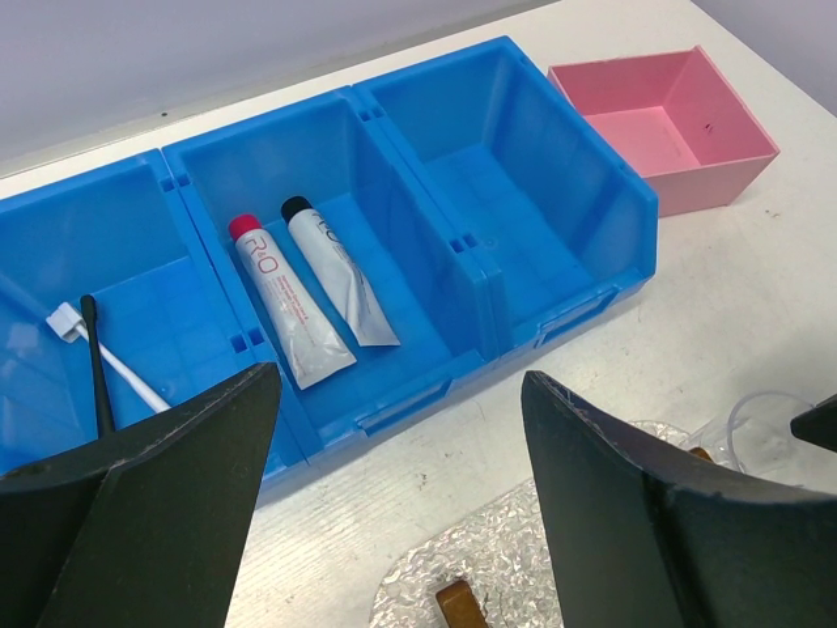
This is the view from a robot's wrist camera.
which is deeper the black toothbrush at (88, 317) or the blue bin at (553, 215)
blue bin
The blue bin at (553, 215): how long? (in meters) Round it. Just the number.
0.24
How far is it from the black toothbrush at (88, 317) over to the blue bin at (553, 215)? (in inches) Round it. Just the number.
16
